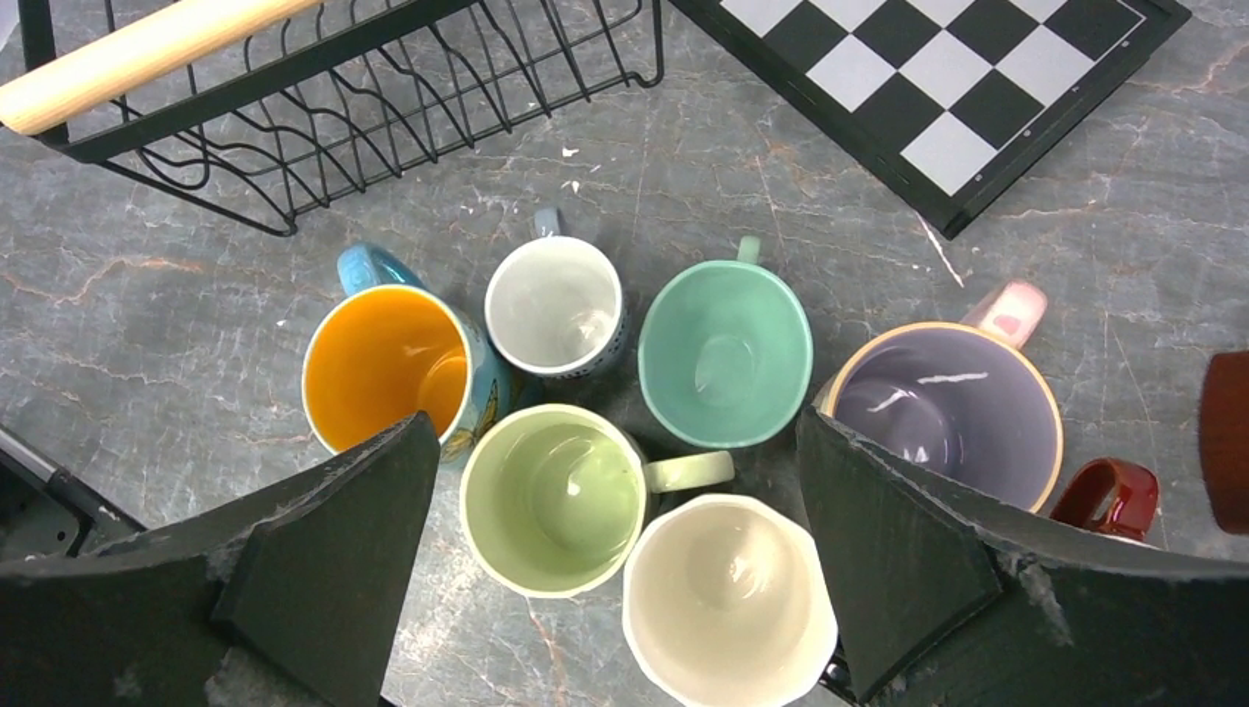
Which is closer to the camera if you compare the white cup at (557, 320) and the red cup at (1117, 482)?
the red cup
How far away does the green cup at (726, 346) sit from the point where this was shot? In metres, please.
0.373 metres
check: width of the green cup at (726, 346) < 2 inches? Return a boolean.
false
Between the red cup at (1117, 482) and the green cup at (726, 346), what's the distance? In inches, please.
7.5 inches
